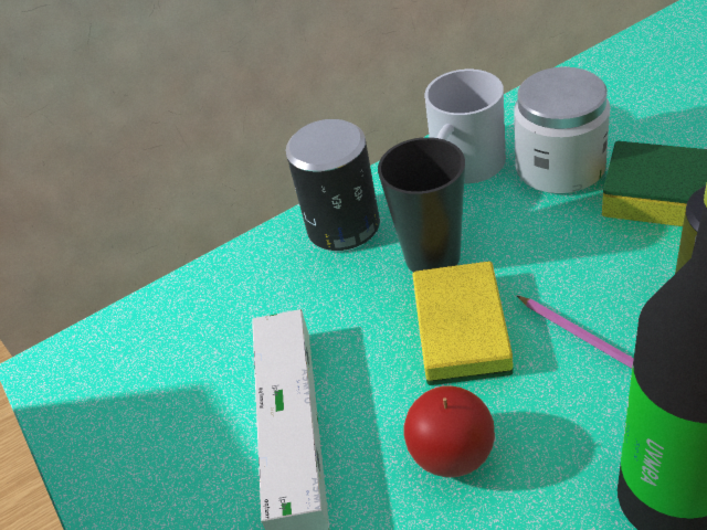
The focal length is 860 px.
**What's the distance to the mug near column 470, row 127 from the camera position? [cm] Just the number.**
83.1

**In terms of distance to the camera, which is greater: the cup near column 429, row 211 or pixel column 665, row 496?**
cup near column 429, row 211

**In terms of distance to the camera, which is greater: the pencil near column 578, row 331 or pixel column 285, row 194?**
pixel column 285, row 194

**The jar near column 561, row 129 is how far from the mug near column 470, row 127? [cm] Just the number.**
8.8

**Depth reading at the jar near column 561, row 129? [cm] Just the number.**
79.4

